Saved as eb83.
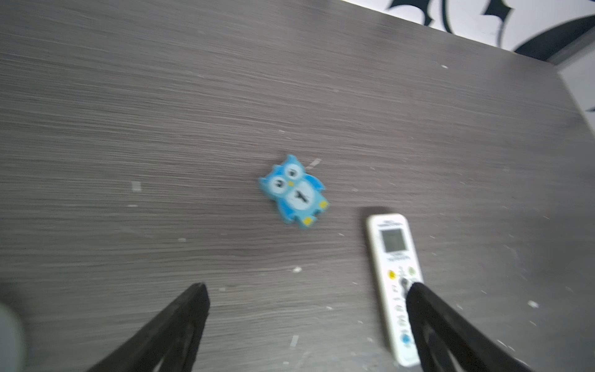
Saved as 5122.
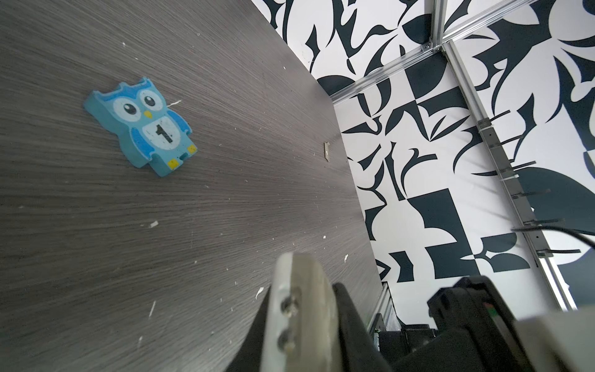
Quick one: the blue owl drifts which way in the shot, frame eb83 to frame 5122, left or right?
left
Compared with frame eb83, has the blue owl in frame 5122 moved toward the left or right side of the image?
left
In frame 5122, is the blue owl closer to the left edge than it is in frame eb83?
yes
